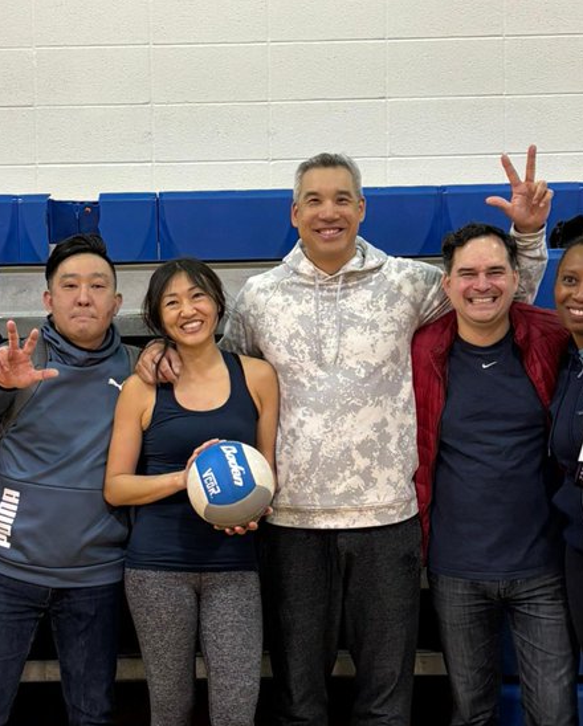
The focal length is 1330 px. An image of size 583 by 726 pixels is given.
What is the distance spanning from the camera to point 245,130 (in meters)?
4.62

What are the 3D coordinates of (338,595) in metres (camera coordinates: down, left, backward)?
(0.54, -0.11, -3.05)

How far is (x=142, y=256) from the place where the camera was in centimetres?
421

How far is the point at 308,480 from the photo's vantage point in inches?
118

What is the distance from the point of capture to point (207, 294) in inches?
116

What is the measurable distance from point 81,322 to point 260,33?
1.91 meters

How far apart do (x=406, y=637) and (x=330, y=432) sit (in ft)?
1.68

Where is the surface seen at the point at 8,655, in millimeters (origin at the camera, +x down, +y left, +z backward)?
(688, 667, -3070)

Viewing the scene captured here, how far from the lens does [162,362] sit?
2994 millimetres

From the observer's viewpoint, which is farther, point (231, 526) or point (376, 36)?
point (376, 36)

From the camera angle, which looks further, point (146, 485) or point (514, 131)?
point (514, 131)

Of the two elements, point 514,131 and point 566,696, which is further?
point 514,131

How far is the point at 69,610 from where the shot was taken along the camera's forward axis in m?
3.07

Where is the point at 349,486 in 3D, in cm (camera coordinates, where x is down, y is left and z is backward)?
(28, -13, -298)

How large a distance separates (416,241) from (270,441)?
4.36 feet

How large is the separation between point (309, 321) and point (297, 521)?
0.46 m

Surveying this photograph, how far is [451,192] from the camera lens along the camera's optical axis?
424 cm

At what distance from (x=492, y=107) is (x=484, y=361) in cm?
184

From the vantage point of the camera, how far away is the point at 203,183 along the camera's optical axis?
15.1 feet

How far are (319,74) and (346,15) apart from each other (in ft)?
0.71

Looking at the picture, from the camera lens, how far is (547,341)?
3.08 metres
